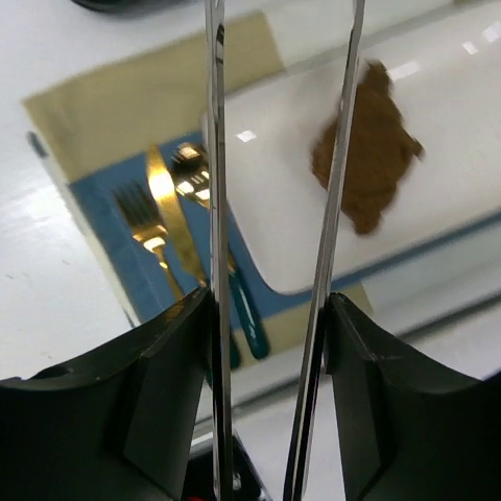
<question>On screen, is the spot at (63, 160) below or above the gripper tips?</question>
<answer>above</answer>
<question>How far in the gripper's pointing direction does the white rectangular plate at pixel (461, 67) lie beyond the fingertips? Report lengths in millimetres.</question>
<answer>229</answer>
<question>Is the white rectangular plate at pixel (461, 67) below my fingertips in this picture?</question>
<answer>no</answer>
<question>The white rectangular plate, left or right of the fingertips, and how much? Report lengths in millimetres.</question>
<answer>right by 141</answer>
